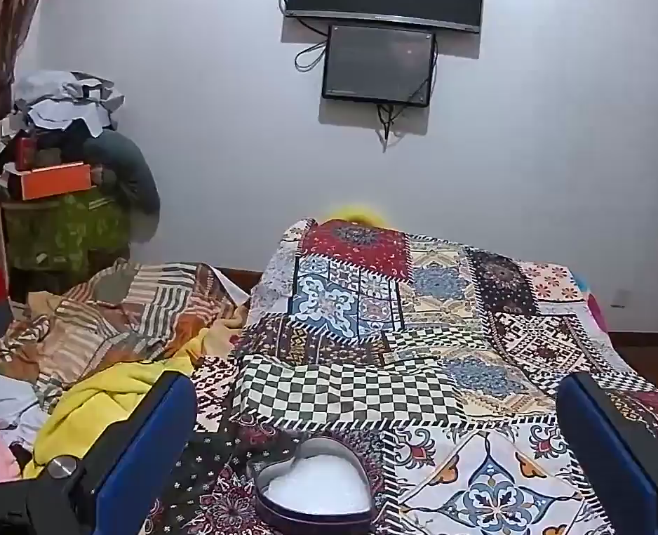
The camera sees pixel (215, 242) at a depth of 1.8 m.
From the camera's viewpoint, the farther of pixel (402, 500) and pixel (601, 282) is pixel (601, 282).
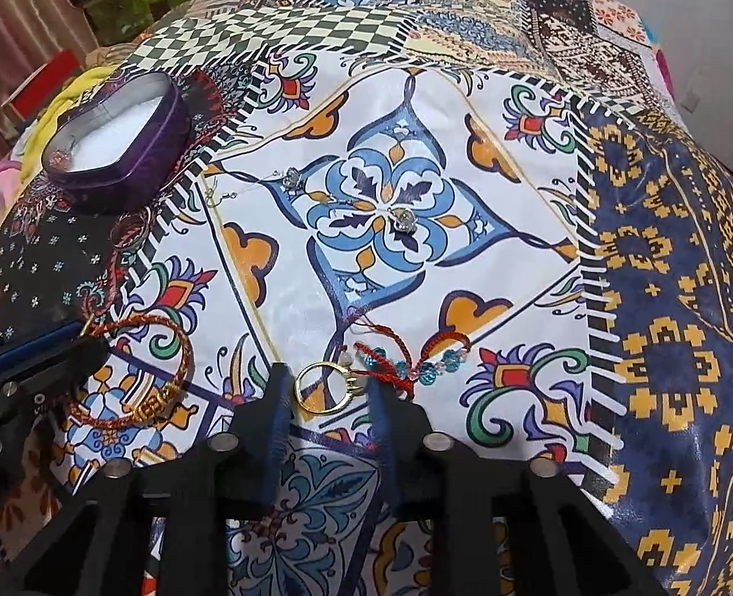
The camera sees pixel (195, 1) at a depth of 0.7 m.
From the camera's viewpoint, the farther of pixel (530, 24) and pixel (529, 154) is pixel (530, 24).
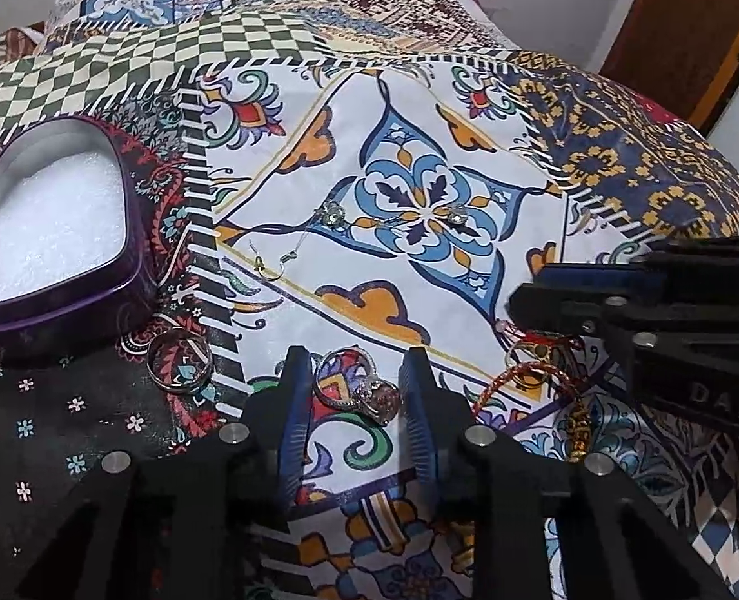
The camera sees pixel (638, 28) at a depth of 1.3 m.
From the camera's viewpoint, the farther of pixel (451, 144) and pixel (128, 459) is pixel (451, 144).
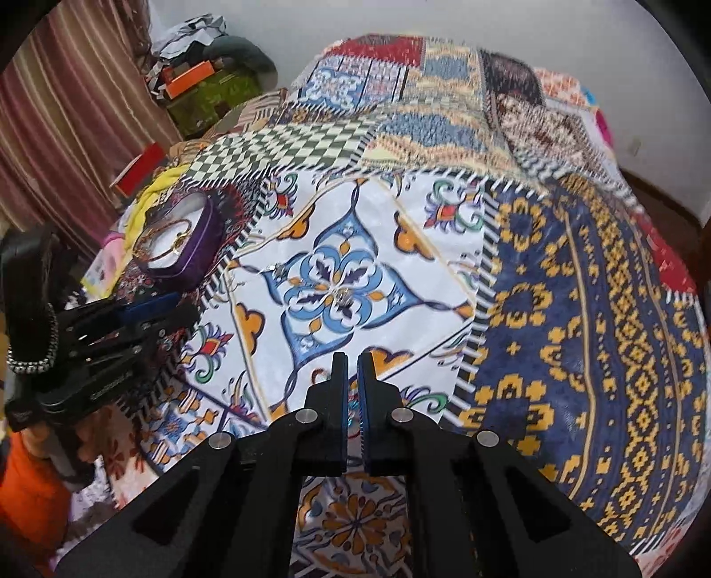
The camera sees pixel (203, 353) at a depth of 0.2 m.
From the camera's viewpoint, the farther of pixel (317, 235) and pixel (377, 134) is pixel (377, 134).
